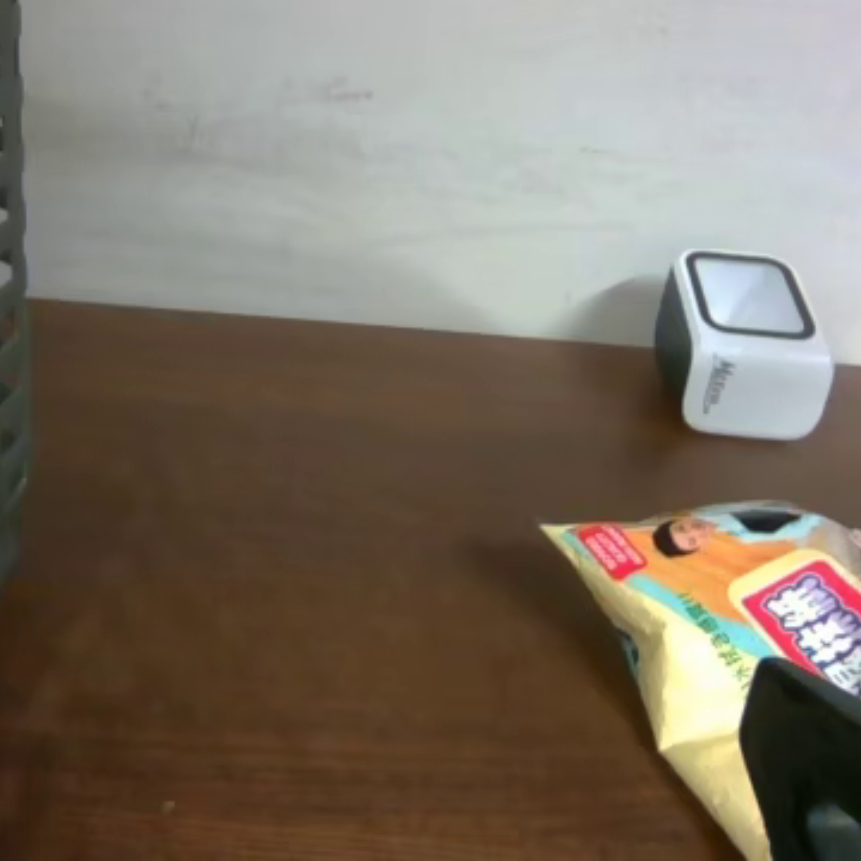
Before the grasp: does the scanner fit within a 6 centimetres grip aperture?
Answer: no
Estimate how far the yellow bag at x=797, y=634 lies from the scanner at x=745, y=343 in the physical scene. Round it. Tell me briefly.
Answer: Straight-line distance, the scanner to the yellow bag: 25 centimetres.
